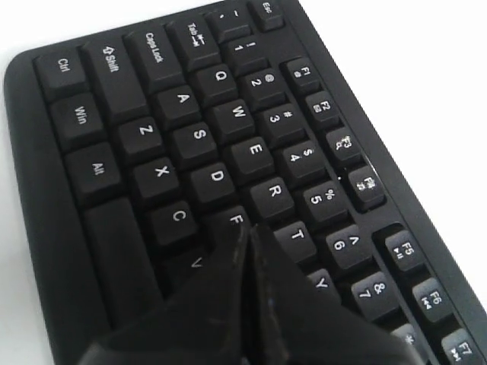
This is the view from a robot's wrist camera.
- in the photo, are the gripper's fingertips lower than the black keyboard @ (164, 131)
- yes
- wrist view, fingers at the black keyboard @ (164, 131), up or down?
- up
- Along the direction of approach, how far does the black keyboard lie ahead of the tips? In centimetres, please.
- approximately 4.6 centimetres
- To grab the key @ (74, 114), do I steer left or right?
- left
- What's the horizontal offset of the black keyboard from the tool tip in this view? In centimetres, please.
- 3.3 centimetres left
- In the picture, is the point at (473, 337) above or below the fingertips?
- below
